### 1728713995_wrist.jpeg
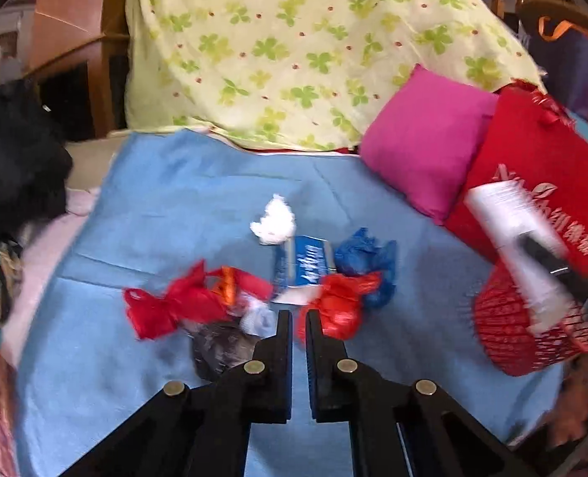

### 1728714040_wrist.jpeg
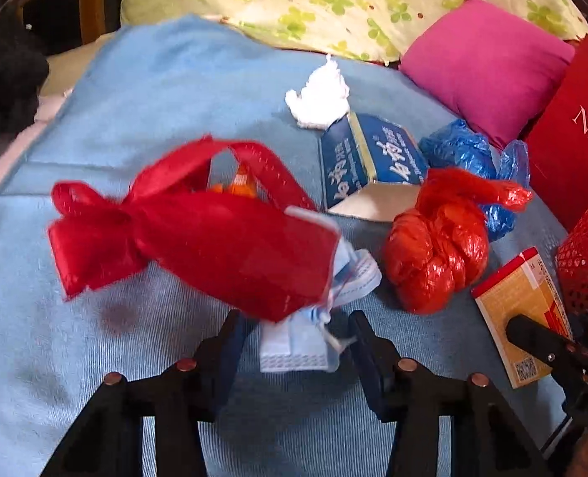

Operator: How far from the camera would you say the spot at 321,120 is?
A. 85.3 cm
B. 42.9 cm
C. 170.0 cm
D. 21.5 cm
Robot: D
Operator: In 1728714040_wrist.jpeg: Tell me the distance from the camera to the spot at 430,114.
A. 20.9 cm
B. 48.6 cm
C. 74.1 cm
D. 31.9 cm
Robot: D
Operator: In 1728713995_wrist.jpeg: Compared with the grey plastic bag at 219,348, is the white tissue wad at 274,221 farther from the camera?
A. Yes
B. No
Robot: A
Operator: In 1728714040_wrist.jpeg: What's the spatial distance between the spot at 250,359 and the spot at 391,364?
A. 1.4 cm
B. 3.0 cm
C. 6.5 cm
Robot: C
